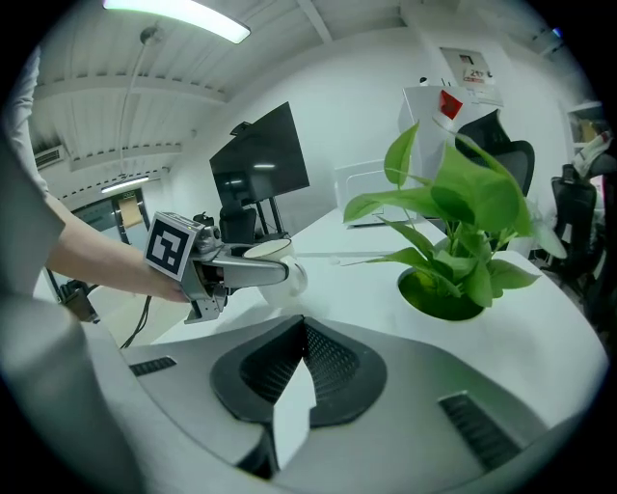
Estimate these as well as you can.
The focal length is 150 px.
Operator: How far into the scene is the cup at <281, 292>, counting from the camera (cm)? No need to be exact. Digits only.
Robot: 19
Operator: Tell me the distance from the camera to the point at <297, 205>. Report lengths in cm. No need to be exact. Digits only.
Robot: 172
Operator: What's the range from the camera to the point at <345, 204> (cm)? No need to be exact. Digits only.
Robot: 57
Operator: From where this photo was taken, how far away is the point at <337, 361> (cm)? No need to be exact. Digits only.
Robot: 7
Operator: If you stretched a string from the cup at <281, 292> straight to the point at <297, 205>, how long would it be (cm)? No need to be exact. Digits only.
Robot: 162
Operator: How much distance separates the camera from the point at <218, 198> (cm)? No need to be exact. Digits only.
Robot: 226
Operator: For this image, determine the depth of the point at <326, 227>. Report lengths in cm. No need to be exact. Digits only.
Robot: 73
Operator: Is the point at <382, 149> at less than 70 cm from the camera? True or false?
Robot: false
